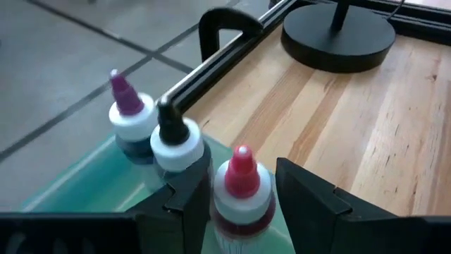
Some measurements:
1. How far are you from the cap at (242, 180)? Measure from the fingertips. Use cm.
2.0 centimetres
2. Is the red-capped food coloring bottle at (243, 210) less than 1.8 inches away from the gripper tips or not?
yes
